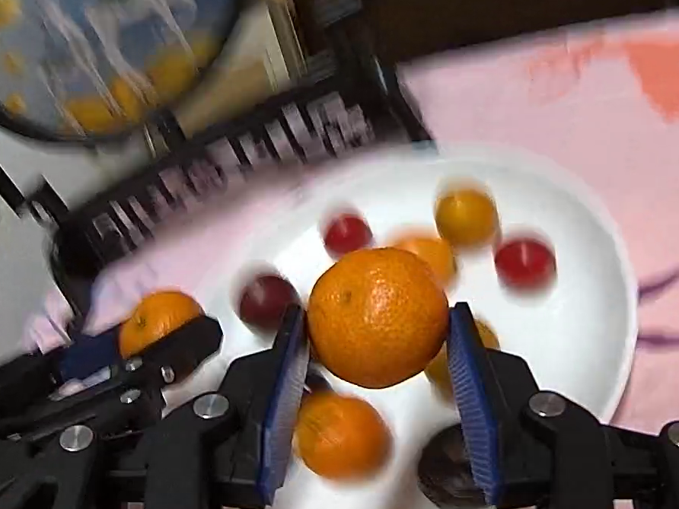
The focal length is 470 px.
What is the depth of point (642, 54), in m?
0.362
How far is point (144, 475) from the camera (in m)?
0.062
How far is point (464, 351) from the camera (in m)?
0.099
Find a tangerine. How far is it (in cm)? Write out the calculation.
Position in the image: (377, 311)
Opposite edges: (307, 318), (447, 318)
Size in pixels = 447 - 307 = 140 px
True size ~ 3.6 cm
Distance = focal length * true size / size in pixels = 470 * 3.6 / 140 = 12.1 cm
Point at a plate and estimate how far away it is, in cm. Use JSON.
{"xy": [575, 332], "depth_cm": 20.0}
